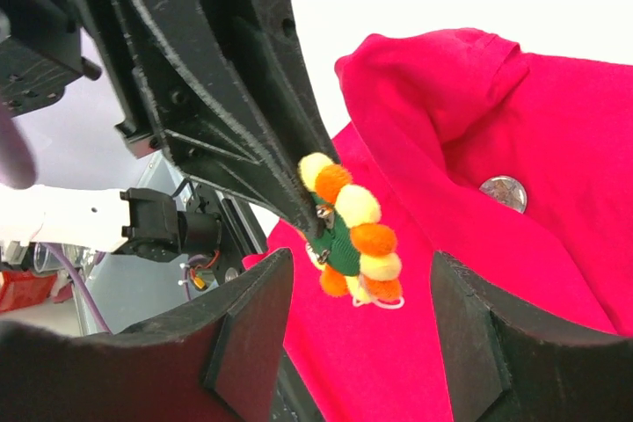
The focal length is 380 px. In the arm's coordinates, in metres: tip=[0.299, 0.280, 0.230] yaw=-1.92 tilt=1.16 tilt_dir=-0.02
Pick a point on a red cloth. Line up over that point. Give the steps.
Red cloth: at (615, 136)
Where the gripper would land: (360, 257)
Error right in the picture ≈ 0.082 m
Error up in the picture ≈ 0.097 m
Picture right, in the arm's axes = (cos(yaw), sin(yaw)) = (cos(-1.92), sin(-1.92)) = (-0.342, -0.940)
Picture up, in the arm's axes = (-sin(yaw), cos(yaw)) = (0.940, -0.342)
Move = error right · picture right + error up · picture up = 0.082 · (-0.342, -0.940) + 0.097 · (0.940, -0.342) = (0.063, -0.110) m
Goal = tip + move = (0.299, 0.280) + (0.063, -0.110) = (0.362, 0.170) m
Length of the move = √(0.063² + (-0.110)²) = 0.127 m
Already lined up (within 0.02 m)? 0.127 ≥ 0.02, so no
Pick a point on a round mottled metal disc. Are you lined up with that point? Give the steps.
Round mottled metal disc: at (501, 188)
Where the gripper would land: (360, 257)
Error right in the picture ≈ -0.007 m (measured parallel to the ground, though from here the point appears right of the landing spot)
Error up in the picture ≈ 0.069 m
Picture right, in the arm's axes = (cos(yaw), sin(yaw)) = (cos(-1.92), sin(-1.92)) = (-0.342, -0.940)
Picture up, in the arm's axes = (-sin(yaw), cos(yaw)) = (0.940, -0.342)
Move = error right · picture right + error up · picture up = -0.007 · (-0.342, -0.940) + 0.069 · (0.940, -0.342) = (0.067, -0.017) m
Goal = tip + move = (0.299, 0.280) + (0.067, -0.017) = (0.366, 0.263) m
Length of the move = √(0.067² + (-0.017)²) = 0.069 m
Lined up (within 0.02 m)? 0.069 ≥ 0.02, so no
